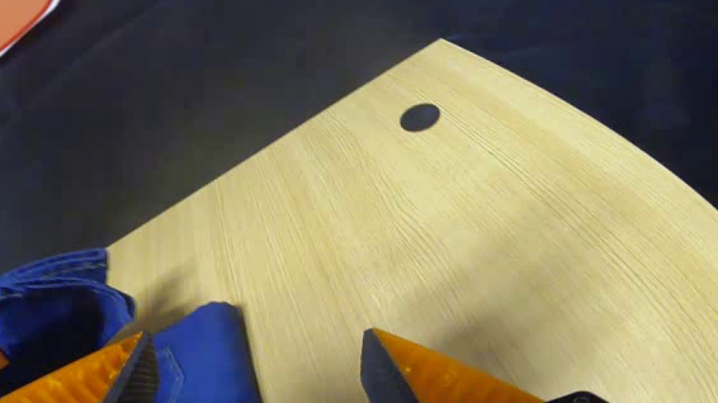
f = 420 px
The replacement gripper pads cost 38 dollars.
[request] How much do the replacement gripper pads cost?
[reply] The replacement gripper pads cost 38 dollars.
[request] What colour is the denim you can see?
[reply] The denim is blue.
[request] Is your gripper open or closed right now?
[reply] My gripper is open.
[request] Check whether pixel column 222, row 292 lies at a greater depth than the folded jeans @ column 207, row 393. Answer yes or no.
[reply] Yes.
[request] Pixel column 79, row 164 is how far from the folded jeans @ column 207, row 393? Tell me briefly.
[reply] Looks like 0.411 m.
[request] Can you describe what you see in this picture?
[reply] I see a light wooden surface with a round dark hole near one corner, some blue denim at the lower left, and my gripper's fingers at the bottom edge against a dark background.
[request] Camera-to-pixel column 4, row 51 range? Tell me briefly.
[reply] Roughly 0.310 m from the viewpoint.
